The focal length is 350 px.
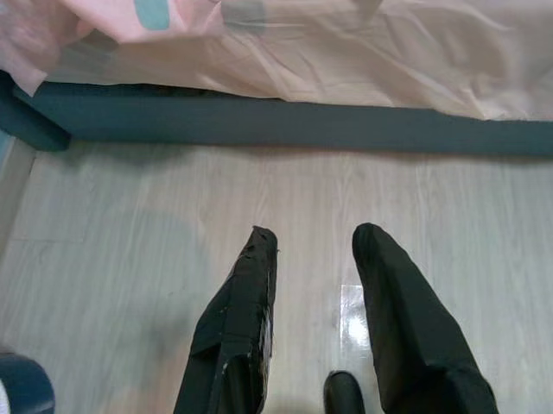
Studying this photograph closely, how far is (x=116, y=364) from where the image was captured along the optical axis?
25.93 inches

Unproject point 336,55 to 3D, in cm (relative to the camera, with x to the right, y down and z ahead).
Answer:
(8.5, -21.5, 49.1)

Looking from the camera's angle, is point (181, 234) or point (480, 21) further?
point (181, 234)

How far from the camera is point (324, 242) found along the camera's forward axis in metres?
0.73

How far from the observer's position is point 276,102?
0.62 m

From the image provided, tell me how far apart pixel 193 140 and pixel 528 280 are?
761 mm

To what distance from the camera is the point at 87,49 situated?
49.7 centimetres

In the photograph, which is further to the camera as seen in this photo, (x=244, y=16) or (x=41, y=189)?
(x=41, y=189)

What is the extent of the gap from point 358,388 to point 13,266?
2.443ft

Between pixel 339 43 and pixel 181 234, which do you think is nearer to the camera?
pixel 339 43

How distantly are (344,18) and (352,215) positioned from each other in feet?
1.32

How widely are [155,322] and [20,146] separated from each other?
0.52 m

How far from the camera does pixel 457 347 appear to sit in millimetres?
62

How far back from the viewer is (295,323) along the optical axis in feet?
2.23

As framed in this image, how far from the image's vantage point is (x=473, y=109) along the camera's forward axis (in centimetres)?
55.9

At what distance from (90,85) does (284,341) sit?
59.0cm

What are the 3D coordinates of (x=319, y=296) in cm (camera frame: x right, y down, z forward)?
(8.5, 17.7, 69.3)

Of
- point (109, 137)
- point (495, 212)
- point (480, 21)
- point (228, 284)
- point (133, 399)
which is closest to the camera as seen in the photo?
point (228, 284)

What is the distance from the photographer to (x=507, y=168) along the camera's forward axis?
75.6cm

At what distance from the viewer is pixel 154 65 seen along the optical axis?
1.728 ft

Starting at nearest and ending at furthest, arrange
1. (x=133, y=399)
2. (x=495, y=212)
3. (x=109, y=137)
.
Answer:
(x=133, y=399)
(x=495, y=212)
(x=109, y=137)

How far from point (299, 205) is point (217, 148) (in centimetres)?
23.8

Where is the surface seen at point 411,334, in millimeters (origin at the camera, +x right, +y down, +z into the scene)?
(25, 23, 64)
